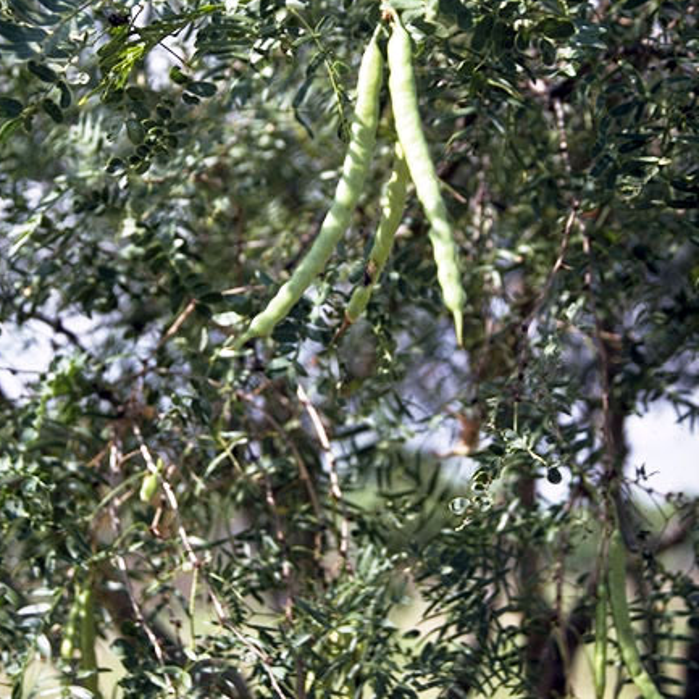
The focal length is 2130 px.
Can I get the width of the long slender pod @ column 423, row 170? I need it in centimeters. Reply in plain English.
The real width of the long slender pod @ column 423, row 170 is roughly 1.1 centimeters.
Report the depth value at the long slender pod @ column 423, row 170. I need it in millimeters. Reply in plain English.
Looking through the camera, the long slender pod @ column 423, row 170 is about 961 millimeters away.
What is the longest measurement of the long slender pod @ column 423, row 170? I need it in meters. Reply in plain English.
The length of the long slender pod @ column 423, row 170 is about 0.150 meters.
